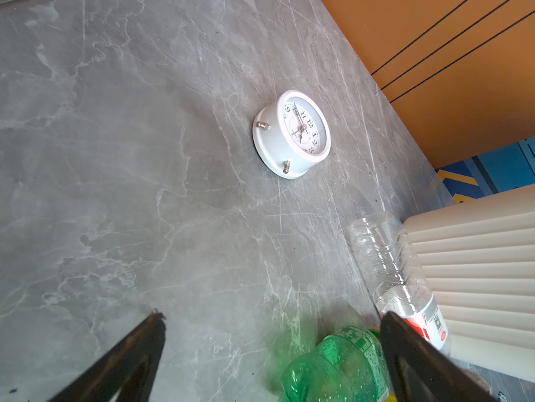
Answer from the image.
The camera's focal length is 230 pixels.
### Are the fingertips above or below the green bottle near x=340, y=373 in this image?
In the image, the fingertips are above the green bottle near x=340, y=373.

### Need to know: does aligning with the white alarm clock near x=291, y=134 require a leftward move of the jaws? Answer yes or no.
no

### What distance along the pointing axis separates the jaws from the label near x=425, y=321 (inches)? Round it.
About 4 inches.

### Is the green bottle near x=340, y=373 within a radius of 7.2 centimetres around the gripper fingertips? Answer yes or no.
no

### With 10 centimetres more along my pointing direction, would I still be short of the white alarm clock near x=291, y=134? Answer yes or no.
yes

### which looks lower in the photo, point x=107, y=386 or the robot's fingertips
Point x=107, y=386 is lower in the photo.

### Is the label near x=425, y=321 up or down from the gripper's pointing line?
It's down in the gripper's frame.

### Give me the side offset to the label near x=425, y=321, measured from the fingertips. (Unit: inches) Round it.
Should be 7 inches right.

